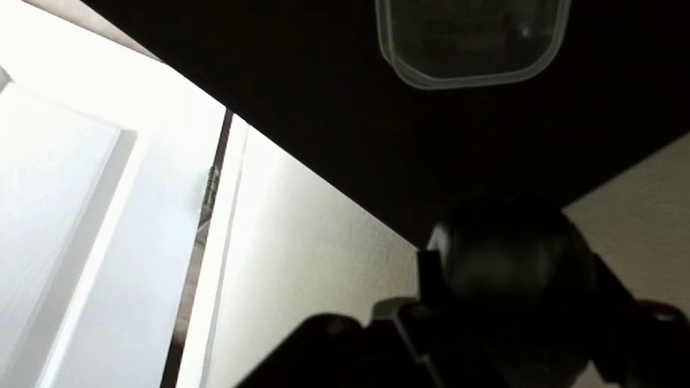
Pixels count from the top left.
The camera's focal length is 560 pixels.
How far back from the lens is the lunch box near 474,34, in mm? about 283 millimeters
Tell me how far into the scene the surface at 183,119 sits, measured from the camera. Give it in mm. about 1051 millimeters
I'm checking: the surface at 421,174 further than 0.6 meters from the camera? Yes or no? no
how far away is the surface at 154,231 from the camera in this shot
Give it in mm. about 879 millimeters
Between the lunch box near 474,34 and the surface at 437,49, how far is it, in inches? about 0.8 inches
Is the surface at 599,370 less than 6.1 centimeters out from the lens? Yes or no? no
